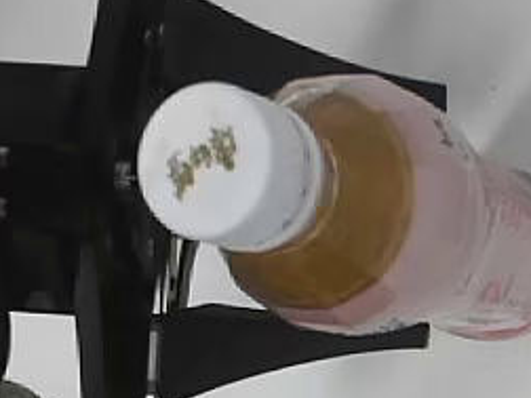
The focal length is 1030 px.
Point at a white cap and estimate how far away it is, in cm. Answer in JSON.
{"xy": [230, 163], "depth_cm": 20.8}
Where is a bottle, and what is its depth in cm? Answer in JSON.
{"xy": [357, 215], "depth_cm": 23.9}
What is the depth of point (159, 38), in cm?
28.1
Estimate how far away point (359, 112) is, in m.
0.25
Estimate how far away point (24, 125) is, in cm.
26.6
